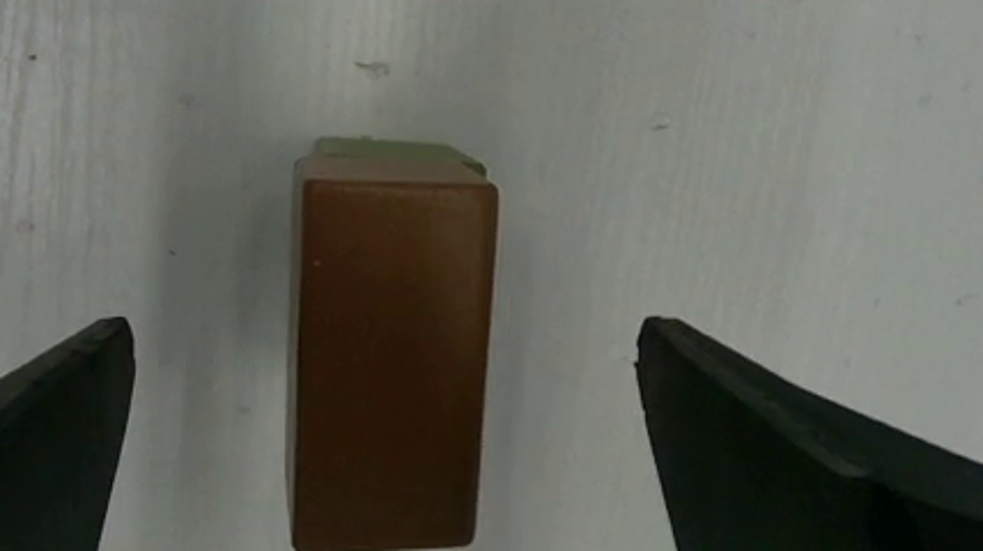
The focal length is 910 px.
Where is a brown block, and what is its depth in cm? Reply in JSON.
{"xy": [391, 361], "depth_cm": 13.6}
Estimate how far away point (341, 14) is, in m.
0.182
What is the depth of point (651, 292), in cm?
20.5
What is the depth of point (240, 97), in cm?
18.2
